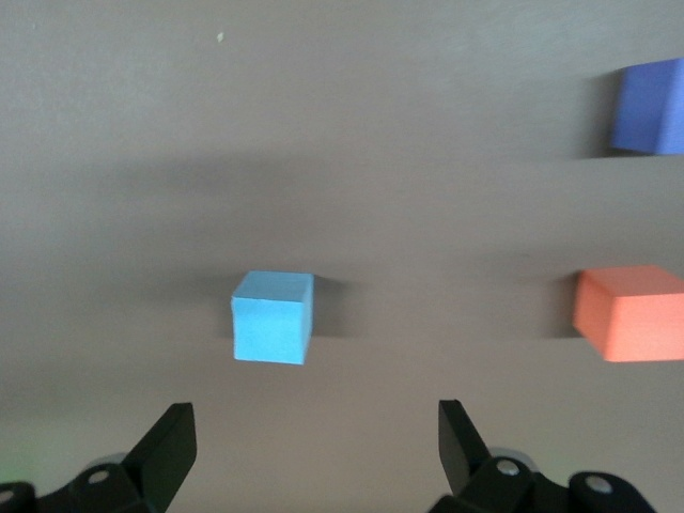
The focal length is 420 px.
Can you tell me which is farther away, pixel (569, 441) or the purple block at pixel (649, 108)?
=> pixel (569, 441)
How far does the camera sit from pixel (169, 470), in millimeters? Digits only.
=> 127
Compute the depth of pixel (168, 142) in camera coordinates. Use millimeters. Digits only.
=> 353
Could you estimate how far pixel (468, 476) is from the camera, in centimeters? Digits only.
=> 11
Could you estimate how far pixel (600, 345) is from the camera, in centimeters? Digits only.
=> 34
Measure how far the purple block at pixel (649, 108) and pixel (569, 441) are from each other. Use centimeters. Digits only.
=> 34
